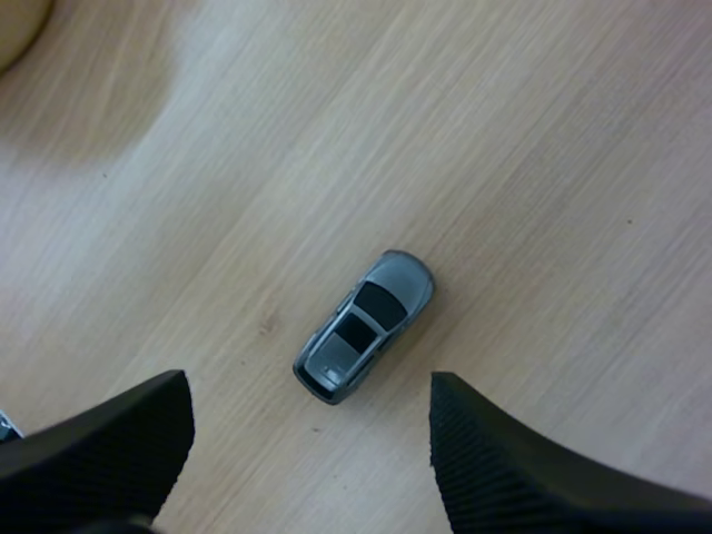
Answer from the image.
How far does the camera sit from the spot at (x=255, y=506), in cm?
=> 18.4 cm
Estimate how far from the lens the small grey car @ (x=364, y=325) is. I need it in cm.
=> 16.1 cm
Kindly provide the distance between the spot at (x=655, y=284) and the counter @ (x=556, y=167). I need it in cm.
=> 5.9 cm
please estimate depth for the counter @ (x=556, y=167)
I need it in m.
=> 0.175 m
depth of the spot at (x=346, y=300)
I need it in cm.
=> 16.7 cm
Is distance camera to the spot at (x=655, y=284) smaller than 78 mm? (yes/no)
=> no
